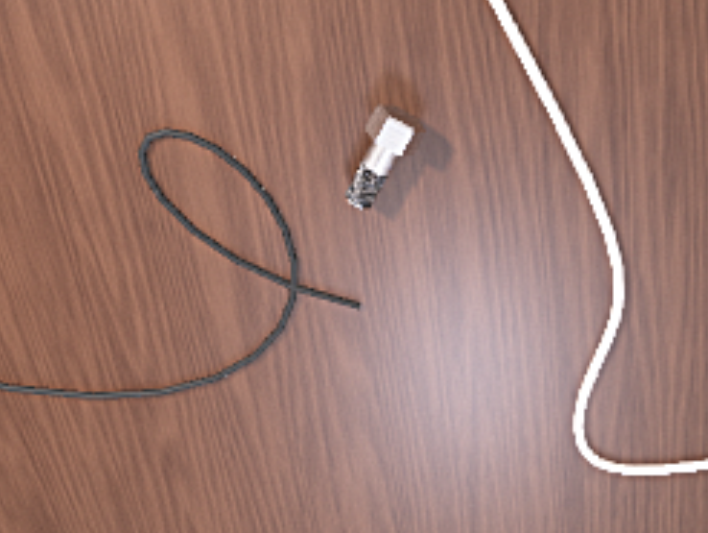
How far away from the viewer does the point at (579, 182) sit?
38.1 centimeters
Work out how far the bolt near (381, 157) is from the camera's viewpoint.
37.1 centimeters
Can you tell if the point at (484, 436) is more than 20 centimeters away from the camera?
yep
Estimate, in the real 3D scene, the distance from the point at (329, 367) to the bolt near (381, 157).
11.0 centimeters
